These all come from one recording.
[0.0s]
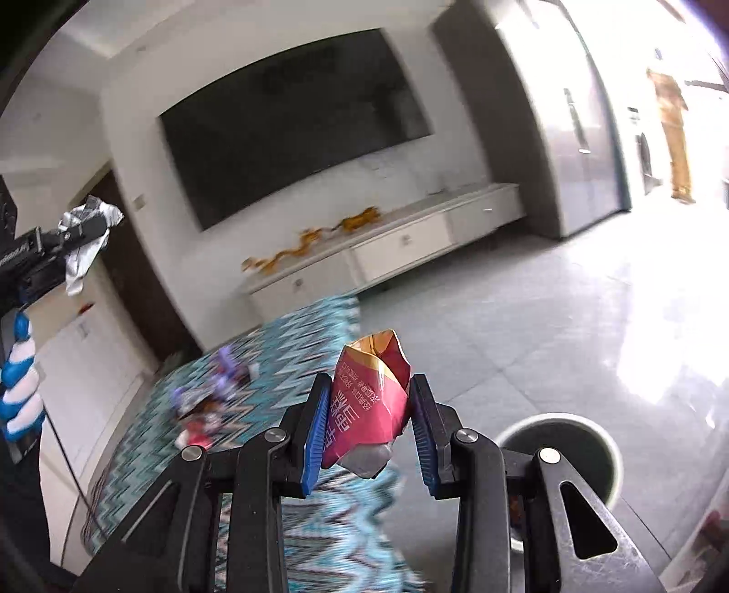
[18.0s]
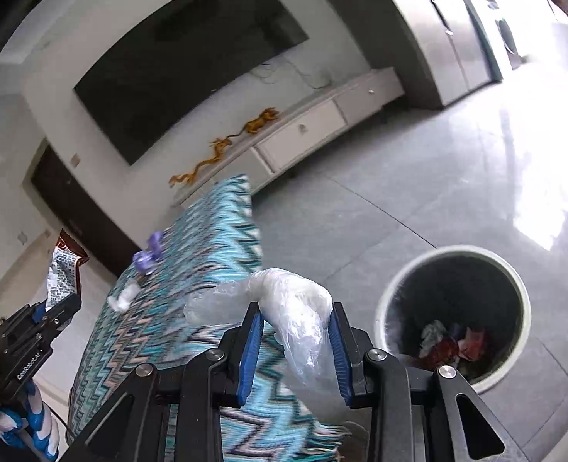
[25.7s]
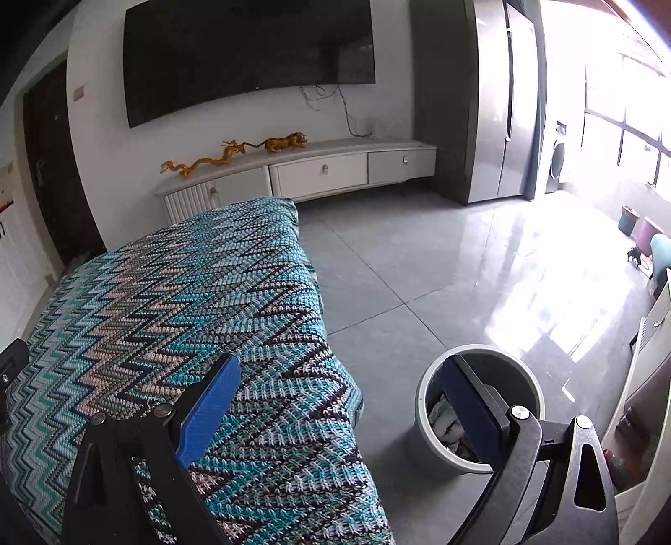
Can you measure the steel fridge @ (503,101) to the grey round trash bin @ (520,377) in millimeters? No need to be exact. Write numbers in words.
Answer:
One thousand seven hundred seventy-eight millimetres.
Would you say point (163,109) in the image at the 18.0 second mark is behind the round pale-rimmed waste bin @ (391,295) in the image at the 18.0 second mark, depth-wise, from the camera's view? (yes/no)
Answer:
Yes.
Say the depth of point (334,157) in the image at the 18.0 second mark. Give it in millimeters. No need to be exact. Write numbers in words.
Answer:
One thousand four hundred fifty-six millimetres.
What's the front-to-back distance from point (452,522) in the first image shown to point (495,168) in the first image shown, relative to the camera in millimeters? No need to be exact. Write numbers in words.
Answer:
One thousand one hundred fifty-six millimetres.
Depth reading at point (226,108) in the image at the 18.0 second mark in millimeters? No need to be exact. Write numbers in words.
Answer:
One thousand four hundred sixty millimetres.
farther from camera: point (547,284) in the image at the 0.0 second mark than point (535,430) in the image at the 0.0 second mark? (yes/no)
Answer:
Yes.
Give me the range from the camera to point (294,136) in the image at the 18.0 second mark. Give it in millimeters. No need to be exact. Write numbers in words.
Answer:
One thousand three hundred ninety-seven millimetres.
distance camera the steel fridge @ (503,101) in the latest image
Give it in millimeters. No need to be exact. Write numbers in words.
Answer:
One thousand one hundred forty-six millimetres.
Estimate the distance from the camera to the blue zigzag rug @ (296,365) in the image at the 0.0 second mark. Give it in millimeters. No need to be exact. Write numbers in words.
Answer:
Four hundred thirty-six millimetres.
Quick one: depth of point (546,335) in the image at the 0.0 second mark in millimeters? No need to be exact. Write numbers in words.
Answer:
Eight hundred seventy-eight millimetres.
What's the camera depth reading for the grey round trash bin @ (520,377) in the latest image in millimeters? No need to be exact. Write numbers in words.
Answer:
Three hundred seventy-nine millimetres.
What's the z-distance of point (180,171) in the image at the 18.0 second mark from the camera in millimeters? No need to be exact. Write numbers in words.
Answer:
One thousand five hundred forty-eight millimetres.
